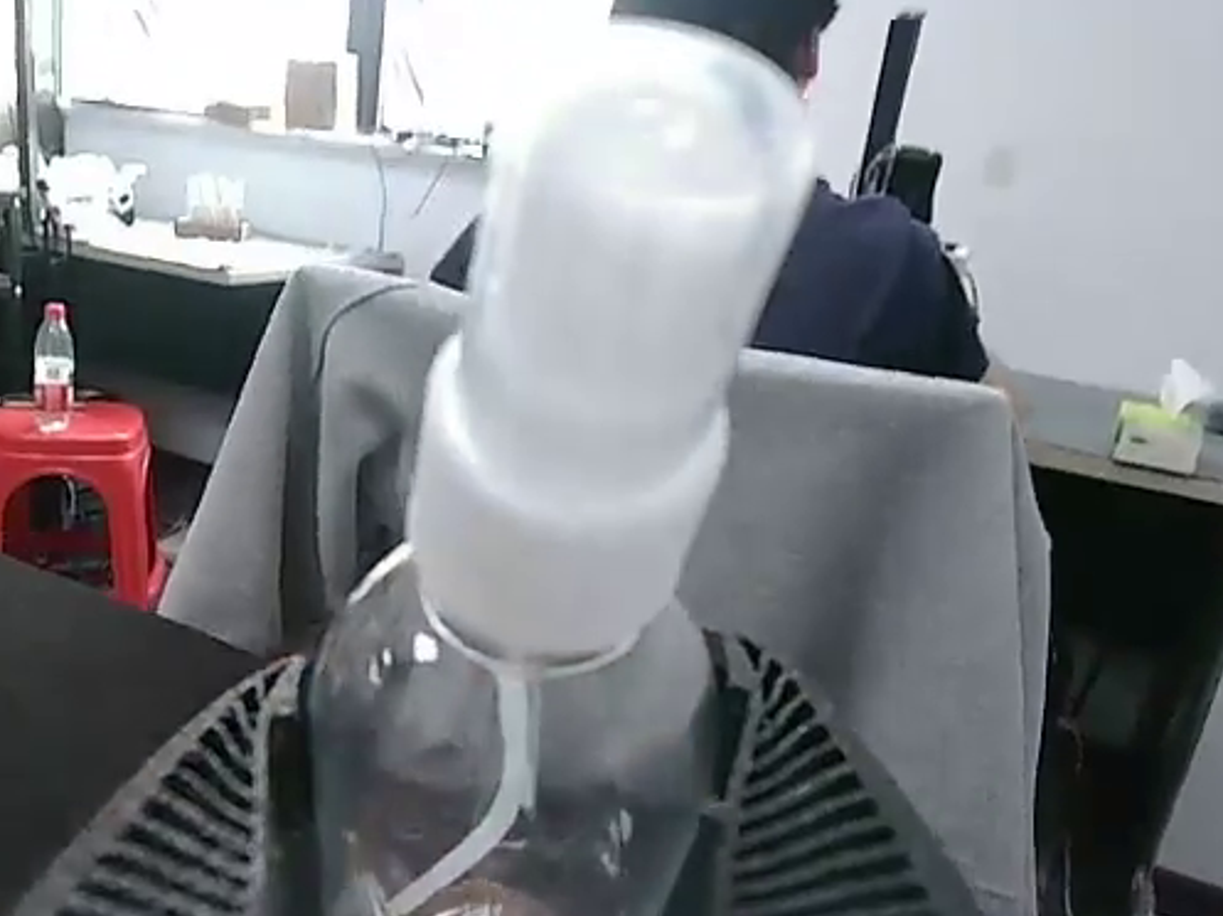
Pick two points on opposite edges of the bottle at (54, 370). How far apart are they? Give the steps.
Real size: about 13.3 cm
Edge pixels: (54, 304), (54, 429)
Apparent size = 429 - 304 = 125 px
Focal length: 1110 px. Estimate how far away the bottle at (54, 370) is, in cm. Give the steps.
Distance from the camera = focal length * real size / apparent size = 1110 * 13.3 / 125 = 118.1 cm
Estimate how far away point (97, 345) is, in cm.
131.2
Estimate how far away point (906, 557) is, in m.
0.477
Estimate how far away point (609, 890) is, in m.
0.113
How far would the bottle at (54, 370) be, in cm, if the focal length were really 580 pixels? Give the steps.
Distance from the camera = focal length * real size / apparent size = 580 * 13.3 / 125 = 61.7 cm
